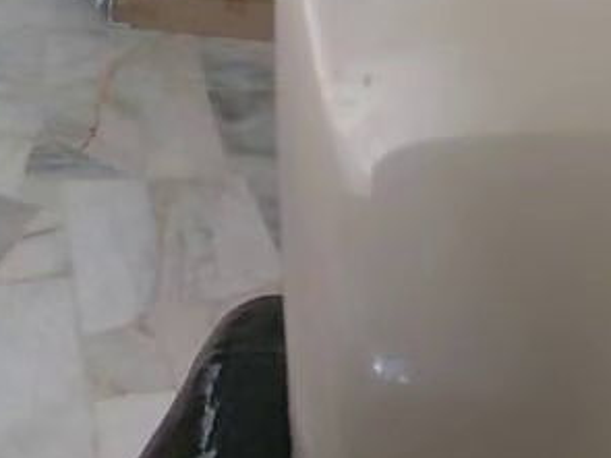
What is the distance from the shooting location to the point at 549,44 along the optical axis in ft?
0.215

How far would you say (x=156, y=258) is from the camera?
1.190 metres

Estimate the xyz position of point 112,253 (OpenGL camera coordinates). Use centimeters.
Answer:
(-27.3, -3.6, -118.6)

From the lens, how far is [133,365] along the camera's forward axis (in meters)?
1.023

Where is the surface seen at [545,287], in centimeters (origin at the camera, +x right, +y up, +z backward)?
(2.0, -0.5, -7.0)

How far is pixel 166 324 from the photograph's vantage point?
1.087 meters

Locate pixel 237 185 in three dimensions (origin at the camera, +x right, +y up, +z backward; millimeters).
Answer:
(-109, 67, -1353)

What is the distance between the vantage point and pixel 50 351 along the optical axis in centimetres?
102.6

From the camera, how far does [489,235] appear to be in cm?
6.9

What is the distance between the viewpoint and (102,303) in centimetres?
110.4

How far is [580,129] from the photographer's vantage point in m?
0.066

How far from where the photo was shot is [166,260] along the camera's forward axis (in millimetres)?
1192
